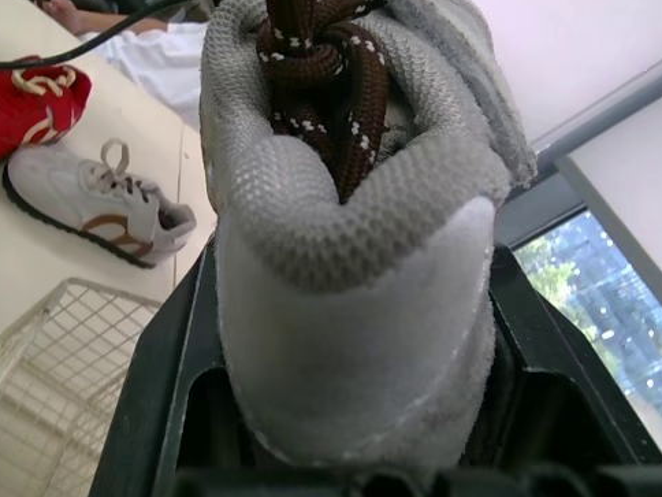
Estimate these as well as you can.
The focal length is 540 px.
1. How far apart, point to point, are pixel (439,304) and pixel (409,267) (m)?
0.007 meters
2. Give me the depth of pixel (434,193).
A) 0.062 meters
B) 0.287 meters
C) 0.134 meters
A
3. In the actual world, pixel (348,297) is how far from pixel (338,167) (m)?
0.016 meters
